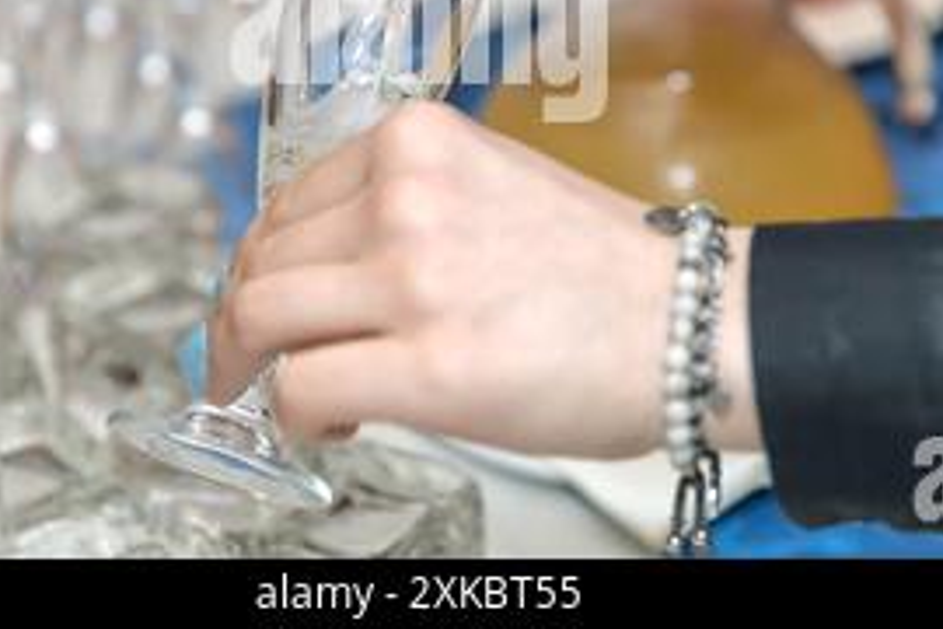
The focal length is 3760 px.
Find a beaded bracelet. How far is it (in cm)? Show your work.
Pixel: (693, 368)
Edge pixels: (689, 557), (693, 207)
Size in pixels = √((693 − 689)² + (557 − 207)²) = 350 px
Physical size ≈ 9.4 cm
Distance from the camera = focal length × physical size ÷ size in pixels = 3760 × 9.4 ÷ 350 = 101.0 cm
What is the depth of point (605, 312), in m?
1.006
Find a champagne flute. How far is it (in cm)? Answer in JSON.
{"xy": [326, 106], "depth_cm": 112.7}
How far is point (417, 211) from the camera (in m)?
1.017
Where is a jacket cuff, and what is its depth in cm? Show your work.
Pixel: (867, 368)
Edge pixels: (846, 225), (888, 522)
Size in pixels = √((888 − 846)² + (522 − 225)²) = 300 px
Physical size ≈ 8.1 cm
Distance from the camera = focal length × physical size ÷ size in pixels = 3760 × 8.1 ÷ 300 = 101.5 cm
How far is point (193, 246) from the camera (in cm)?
142.7
